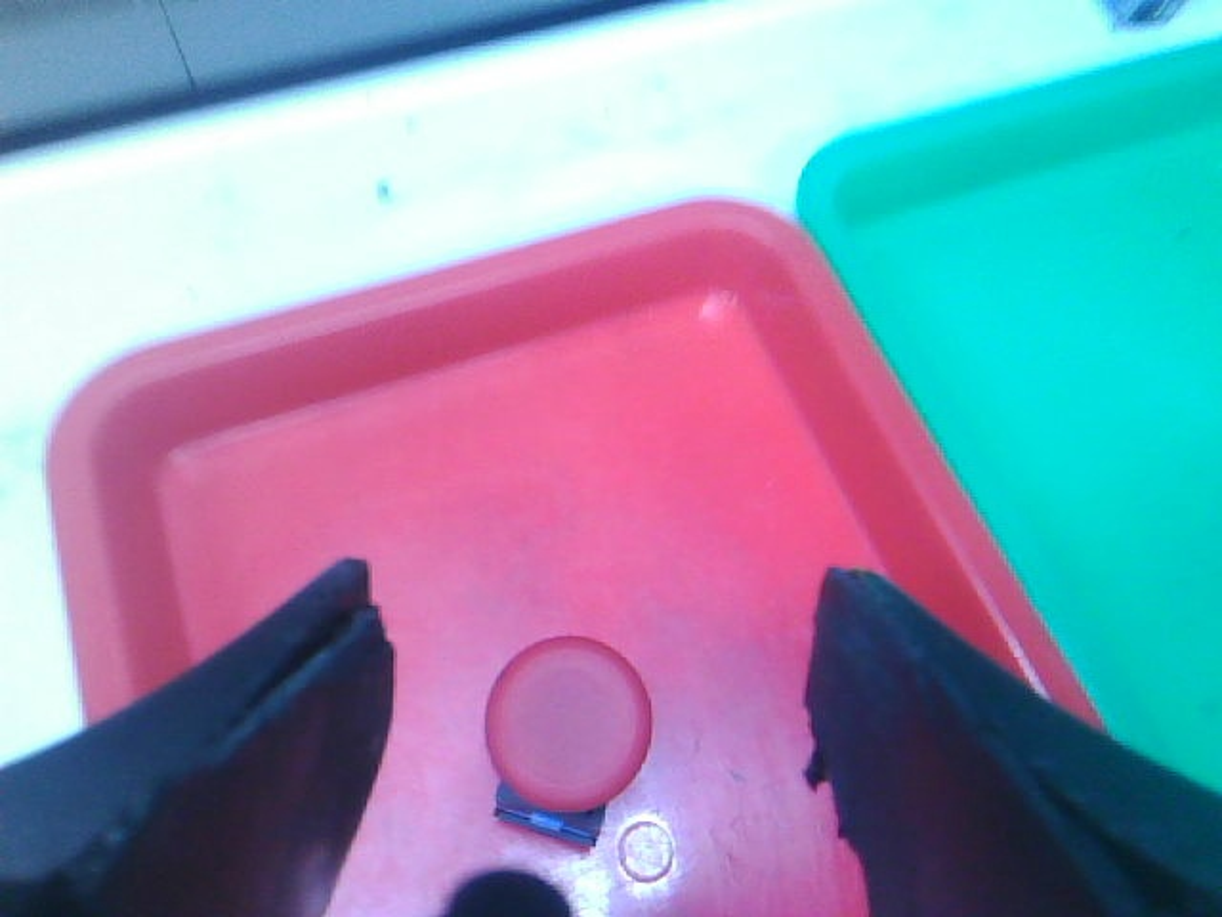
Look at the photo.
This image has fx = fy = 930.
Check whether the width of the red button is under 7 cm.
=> Yes.
